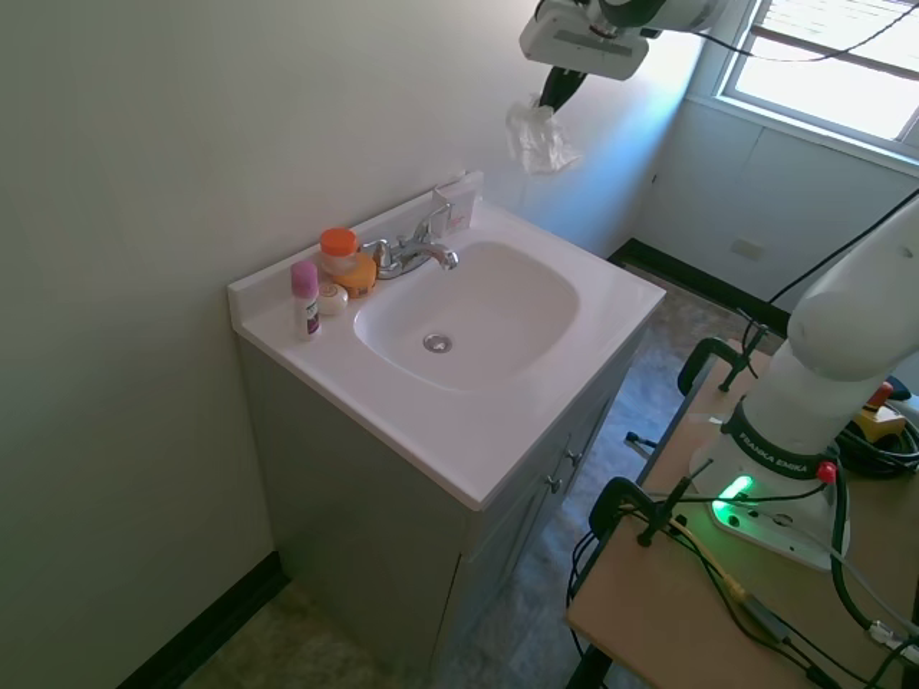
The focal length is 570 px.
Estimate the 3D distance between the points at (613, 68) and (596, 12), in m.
0.117
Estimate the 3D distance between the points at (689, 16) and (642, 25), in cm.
6.5
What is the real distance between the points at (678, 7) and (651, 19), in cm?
3.4
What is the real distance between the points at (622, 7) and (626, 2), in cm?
0.7
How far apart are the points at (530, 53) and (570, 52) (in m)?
0.063
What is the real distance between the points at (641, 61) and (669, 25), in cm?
18.8
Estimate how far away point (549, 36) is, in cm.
78.9
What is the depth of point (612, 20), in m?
0.661
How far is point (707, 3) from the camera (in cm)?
66.8
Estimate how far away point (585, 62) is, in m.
0.842
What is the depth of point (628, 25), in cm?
65.3
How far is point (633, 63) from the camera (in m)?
0.865
